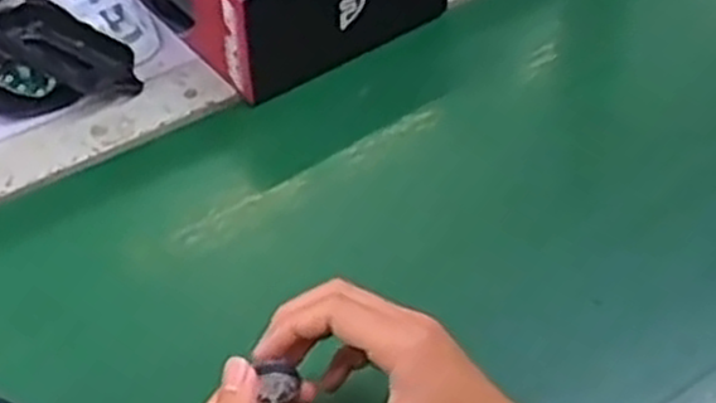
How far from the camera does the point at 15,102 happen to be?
2.183ft

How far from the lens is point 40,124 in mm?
654

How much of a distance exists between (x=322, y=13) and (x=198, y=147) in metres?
0.127

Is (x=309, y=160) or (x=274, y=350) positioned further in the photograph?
(x=309, y=160)

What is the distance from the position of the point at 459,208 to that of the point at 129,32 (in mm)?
276

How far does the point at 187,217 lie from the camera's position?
24.81 inches

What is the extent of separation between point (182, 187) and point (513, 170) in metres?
0.237

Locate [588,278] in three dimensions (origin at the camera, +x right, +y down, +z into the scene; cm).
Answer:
(15.6, 5.3, 64.6)

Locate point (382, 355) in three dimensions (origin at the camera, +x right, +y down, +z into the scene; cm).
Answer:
(1.1, 7.2, 43.8)

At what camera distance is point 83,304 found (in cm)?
60.5

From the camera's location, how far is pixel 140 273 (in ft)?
2.027

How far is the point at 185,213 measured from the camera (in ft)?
2.068

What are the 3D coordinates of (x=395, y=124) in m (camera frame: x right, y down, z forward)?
(0.026, -0.055, 0.682)

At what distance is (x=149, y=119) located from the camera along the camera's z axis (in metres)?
0.671

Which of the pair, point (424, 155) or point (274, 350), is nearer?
point (274, 350)

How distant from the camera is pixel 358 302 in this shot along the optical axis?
452 mm

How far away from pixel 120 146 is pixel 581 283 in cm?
32.8

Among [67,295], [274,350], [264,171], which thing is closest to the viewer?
[274,350]

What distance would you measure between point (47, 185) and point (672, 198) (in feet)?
1.410

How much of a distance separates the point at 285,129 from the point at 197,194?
82mm

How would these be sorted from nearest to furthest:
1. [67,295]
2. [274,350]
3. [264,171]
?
[274,350], [67,295], [264,171]

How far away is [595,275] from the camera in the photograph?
649 millimetres
